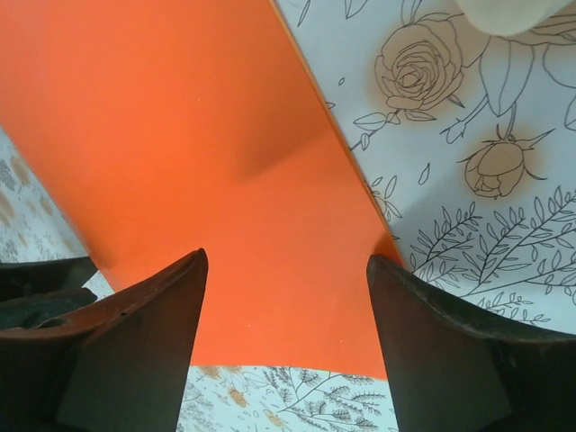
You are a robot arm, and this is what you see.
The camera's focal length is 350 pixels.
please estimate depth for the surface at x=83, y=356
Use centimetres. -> 6.1
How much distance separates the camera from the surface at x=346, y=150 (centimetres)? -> 13.5
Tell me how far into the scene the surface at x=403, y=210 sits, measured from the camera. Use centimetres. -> 13.4
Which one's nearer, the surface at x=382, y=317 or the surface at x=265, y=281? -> surface at x=382, y=317
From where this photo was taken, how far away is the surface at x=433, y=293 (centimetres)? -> 9.7
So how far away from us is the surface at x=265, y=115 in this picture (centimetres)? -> 14.8
